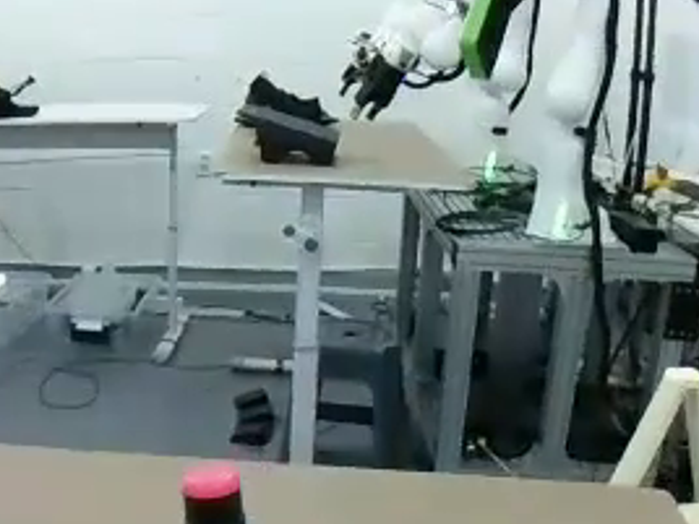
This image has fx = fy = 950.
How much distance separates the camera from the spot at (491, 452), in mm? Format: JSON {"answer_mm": 2427}
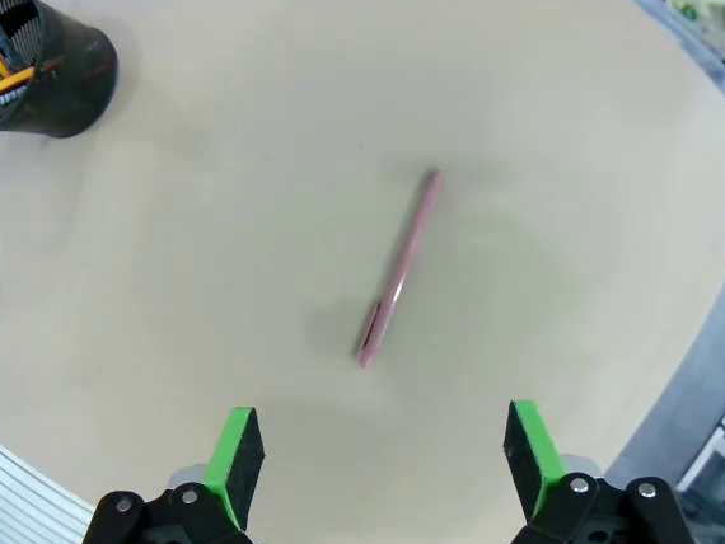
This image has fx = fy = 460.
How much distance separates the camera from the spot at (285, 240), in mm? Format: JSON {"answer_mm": 297}
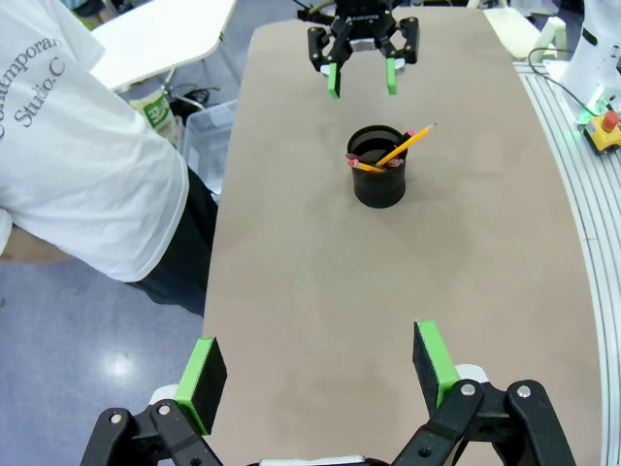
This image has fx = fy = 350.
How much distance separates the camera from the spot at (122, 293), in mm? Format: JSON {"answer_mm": 1692}
